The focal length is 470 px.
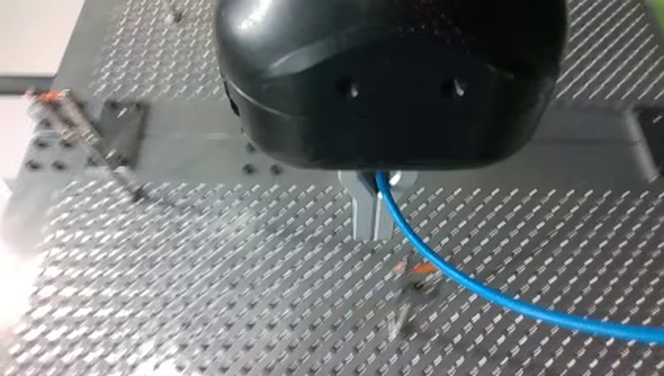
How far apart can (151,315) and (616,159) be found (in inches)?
20.49

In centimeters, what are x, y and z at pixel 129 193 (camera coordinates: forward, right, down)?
(50.5, -22.0, -1.0)

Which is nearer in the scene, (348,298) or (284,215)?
(348,298)

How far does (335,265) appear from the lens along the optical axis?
1.563ft

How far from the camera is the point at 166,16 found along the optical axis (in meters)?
0.654

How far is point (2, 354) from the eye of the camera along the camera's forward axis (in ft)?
1.430

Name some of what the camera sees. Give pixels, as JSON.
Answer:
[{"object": "blue cable", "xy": [470, 285]}]

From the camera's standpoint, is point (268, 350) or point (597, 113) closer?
point (268, 350)

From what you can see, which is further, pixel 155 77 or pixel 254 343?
pixel 155 77

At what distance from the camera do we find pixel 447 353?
0.435m

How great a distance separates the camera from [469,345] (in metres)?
0.438

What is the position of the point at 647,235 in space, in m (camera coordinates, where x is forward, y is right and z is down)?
(0.490, 0.318, 0.034)

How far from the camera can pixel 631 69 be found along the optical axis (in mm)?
601

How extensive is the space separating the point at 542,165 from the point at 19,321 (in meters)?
0.558

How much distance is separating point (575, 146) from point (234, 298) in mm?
412

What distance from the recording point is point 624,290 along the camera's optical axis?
1.514ft

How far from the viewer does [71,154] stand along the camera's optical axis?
543mm

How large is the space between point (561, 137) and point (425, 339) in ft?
0.954
